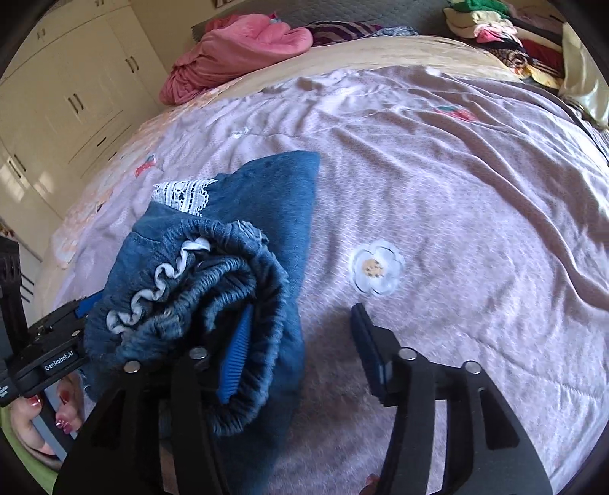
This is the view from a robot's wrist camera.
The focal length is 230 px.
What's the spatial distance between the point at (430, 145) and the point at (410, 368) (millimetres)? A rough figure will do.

186 mm.

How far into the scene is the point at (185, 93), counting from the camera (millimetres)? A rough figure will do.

1032 mm.

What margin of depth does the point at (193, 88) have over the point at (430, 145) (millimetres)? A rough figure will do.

839 mm.

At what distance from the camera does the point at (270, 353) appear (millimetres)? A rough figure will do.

90 mm.

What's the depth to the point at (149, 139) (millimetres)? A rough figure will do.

682 mm.

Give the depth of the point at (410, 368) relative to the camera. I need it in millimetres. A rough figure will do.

64 mm.

